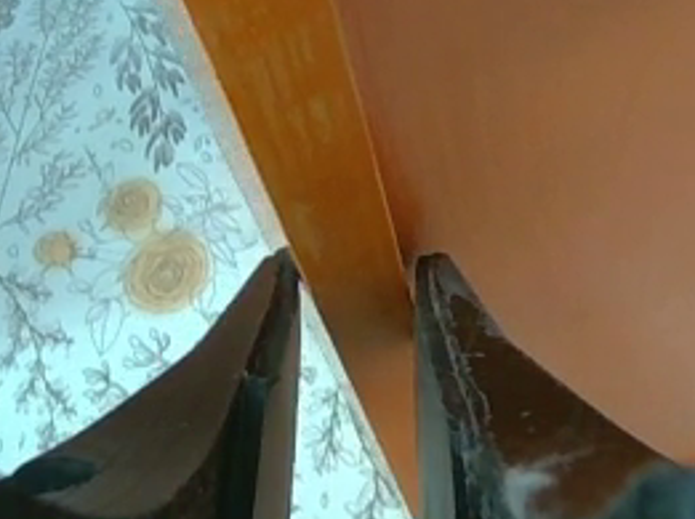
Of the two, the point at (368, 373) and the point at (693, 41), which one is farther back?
I think the point at (693, 41).
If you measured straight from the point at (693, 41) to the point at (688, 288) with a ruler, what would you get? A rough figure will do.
About 7 cm apart.
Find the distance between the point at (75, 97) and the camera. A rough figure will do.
Its depth is about 52 cm.
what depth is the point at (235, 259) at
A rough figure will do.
46 cm from the camera.
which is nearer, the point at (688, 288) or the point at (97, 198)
Looks like the point at (688, 288).
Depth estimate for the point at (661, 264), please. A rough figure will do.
It's about 18 cm away.
